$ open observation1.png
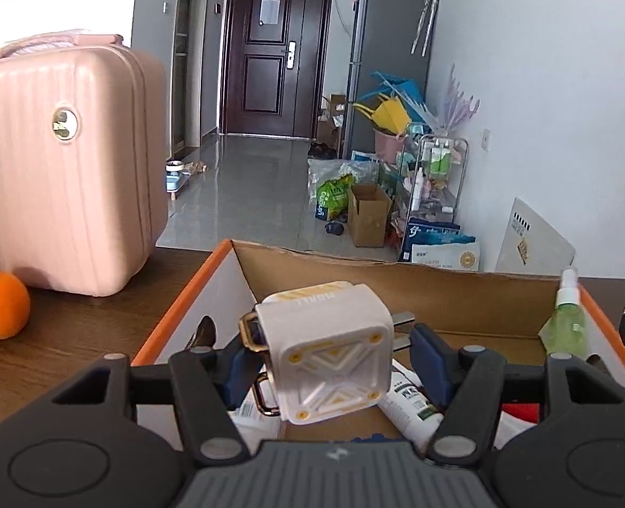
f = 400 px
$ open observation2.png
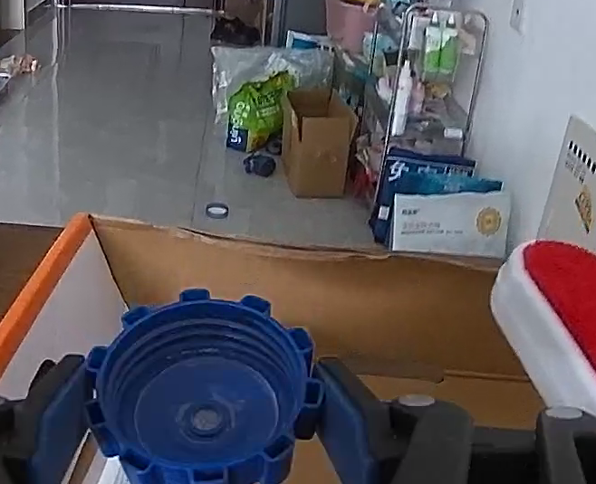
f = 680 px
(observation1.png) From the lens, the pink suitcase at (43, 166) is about 11.0 inches away.
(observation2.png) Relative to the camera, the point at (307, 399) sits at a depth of 5.5 inches.
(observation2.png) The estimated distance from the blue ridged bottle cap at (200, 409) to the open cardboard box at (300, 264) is 7.0 inches.
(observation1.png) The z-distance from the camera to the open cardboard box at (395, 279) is 13.3 inches.
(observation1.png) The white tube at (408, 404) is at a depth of 9.6 inches.
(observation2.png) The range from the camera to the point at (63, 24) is 151.6 inches.
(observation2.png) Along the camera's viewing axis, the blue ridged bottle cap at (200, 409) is 5.8 inches out.
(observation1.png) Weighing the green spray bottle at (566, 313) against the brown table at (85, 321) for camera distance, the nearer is the green spray bottle.
